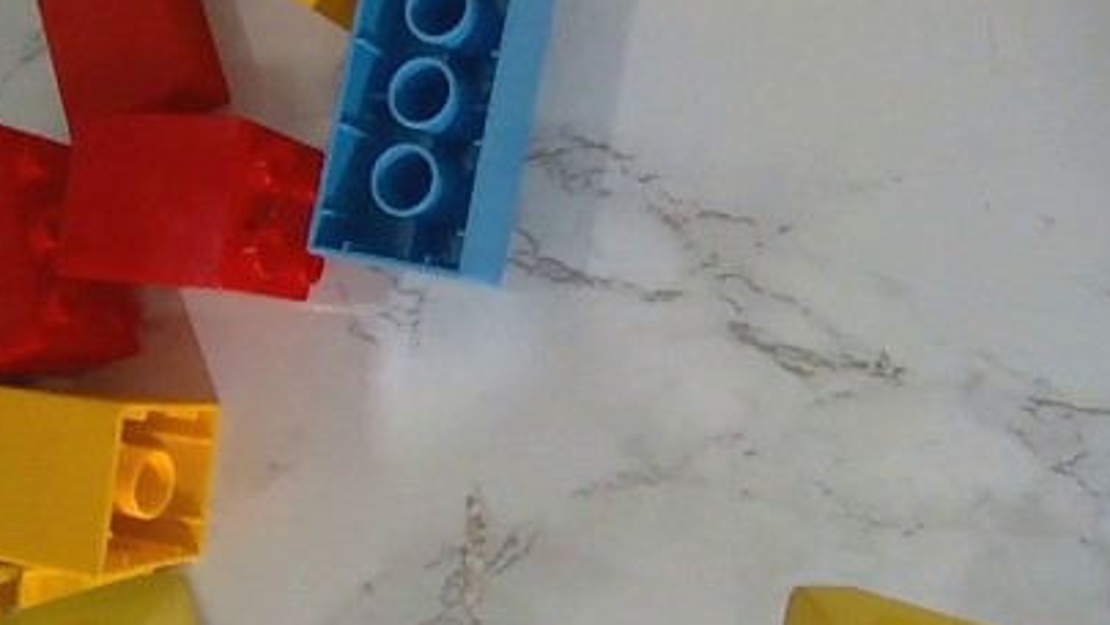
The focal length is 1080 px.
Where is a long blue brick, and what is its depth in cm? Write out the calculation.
Pixel: (431, 100)
Edges: (343, 74), (536, 113)
Apparent size = sqrt((536 - 343)^2 + (113 - 74)^2) = 197 px
Actual size ≈ 3.6 cm
Distance from the camera = focal length * actual size / apparent size = 1080 * 3.6 / 197 = 19.7 cm
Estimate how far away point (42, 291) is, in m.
0.209
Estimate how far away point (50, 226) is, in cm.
21.4
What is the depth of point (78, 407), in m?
0.198
